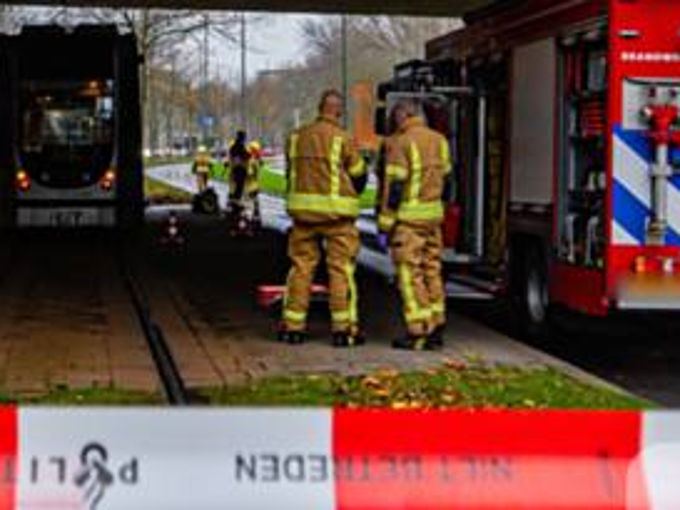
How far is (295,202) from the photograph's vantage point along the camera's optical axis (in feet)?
26.6

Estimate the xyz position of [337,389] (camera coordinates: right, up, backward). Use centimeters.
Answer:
(-5, -90, -688)

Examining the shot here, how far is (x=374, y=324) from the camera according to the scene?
9.74 metres

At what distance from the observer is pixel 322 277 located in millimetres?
12243

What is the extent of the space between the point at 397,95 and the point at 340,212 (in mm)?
3056

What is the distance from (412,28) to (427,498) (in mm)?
55379

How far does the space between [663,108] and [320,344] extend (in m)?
3.27

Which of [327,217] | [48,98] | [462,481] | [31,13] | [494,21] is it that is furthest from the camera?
[31,13]

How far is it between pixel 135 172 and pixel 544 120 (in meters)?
8.28

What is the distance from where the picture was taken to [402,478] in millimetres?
2864

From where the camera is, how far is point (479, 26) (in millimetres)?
10588

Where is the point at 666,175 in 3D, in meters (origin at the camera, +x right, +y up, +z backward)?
(2.36, 0.63, -7.78)

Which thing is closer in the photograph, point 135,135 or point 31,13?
point 135,135

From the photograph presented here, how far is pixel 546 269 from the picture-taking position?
9.12 m

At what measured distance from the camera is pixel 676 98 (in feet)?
25.6

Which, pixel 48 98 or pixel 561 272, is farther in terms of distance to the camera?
pixel 48 98

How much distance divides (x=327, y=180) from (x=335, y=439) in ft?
17.1

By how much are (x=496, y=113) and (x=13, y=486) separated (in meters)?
8.47

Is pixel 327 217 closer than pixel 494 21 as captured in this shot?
Yes

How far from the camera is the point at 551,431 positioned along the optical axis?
9.80ft

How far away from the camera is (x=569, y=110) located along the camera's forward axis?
851 cm

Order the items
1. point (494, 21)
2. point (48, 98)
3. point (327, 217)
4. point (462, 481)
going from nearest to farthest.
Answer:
point (462, 481) → point (327, 217) → point (494, 21) → point (48, 98)

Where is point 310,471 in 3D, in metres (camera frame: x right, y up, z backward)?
(-0.10, -0.59, -2.80)
